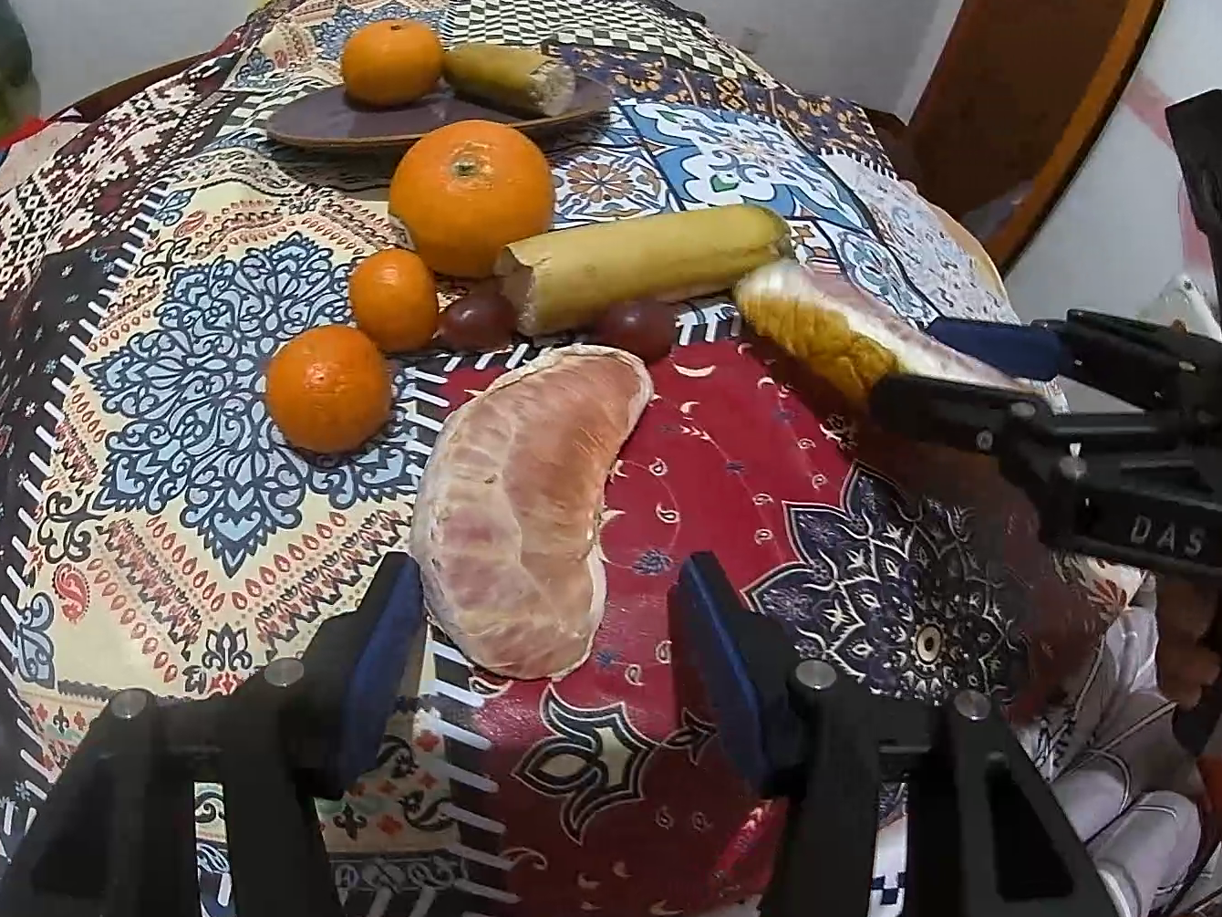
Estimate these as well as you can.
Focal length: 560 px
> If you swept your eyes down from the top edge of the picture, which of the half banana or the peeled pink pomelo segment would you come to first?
The half banana.
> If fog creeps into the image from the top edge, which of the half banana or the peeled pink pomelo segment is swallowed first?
The half banana.
